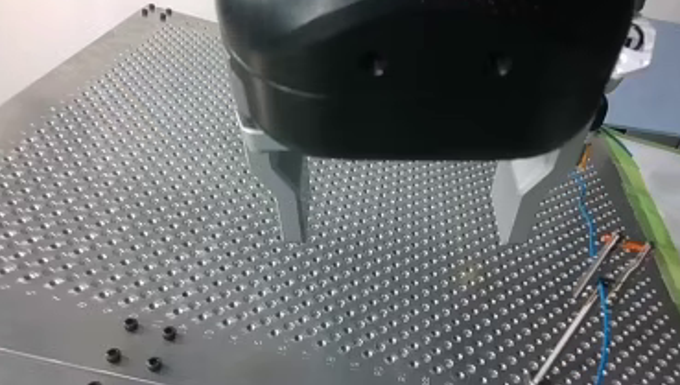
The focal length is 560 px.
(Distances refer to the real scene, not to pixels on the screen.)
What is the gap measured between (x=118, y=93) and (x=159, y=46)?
0.537 ft

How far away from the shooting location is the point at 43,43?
1.759 m

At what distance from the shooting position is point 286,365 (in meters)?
0.440

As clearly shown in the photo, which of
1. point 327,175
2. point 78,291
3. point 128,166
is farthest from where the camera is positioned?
point 327,175

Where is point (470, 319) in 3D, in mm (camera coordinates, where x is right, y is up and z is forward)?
(124, -121, 525)

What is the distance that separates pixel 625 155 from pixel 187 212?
0.727m

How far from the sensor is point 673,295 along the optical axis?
0.624 metres

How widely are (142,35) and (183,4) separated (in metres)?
0.832

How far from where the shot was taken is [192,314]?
18.24 inches

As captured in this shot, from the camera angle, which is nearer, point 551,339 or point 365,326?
point 365,326

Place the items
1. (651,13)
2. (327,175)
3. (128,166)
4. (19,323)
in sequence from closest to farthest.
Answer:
(19,323)
(128,166)
(327,175)
(651,13)

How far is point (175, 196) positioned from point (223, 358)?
20.7 centimetres

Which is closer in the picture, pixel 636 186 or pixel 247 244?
pixel 247 244

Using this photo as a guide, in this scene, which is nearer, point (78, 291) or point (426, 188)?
point (78, 291)

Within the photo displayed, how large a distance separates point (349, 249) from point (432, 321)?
0.114m

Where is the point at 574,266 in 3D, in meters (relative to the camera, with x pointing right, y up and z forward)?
(0.268, -0.084, 0.631)

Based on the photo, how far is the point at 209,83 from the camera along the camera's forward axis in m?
0.798

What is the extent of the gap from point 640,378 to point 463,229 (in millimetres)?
232

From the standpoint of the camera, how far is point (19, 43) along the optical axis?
1.767m

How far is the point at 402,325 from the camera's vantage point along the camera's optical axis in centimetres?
50.1

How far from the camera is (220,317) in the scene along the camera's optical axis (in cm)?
46.5

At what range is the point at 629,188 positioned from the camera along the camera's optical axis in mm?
819

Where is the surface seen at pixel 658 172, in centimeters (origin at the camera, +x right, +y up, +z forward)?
(52.2, 3.3, 90.0)
